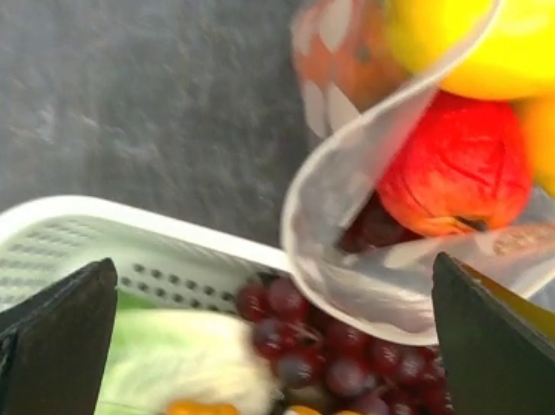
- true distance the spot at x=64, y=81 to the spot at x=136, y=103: 51 millimeters.
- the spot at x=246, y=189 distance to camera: 381 millimeters.
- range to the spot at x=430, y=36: 197 millimeters.
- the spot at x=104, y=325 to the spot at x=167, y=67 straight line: 277 millimeters.
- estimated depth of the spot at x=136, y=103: 386 millimeters.
